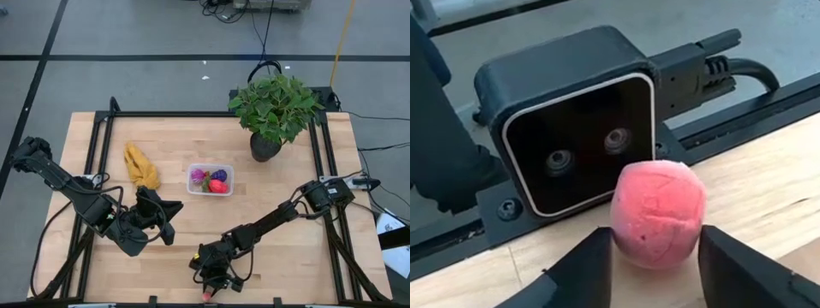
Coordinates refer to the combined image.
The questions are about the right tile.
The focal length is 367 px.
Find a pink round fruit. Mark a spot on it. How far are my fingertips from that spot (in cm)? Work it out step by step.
Where the fingertips would meet: at (653, 241), depth ≈ 10.9 cm
Pink round fruit: at (658, 213), depth ≈ 9.5 cm
Forward = object depth − fingertip depth = 9.5 − 10.9 = -1.4 cm
Right of the fingertips ≈ 0.0 cm
Down from the fingertips ≈ -1.0 cm
Total distance = √(forward² + right² + down²) = √((-1.4)² + 0.0² + (-1.0)²) = 1.7 cm
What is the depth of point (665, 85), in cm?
11.7
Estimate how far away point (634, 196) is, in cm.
9.6
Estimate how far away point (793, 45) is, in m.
1.491
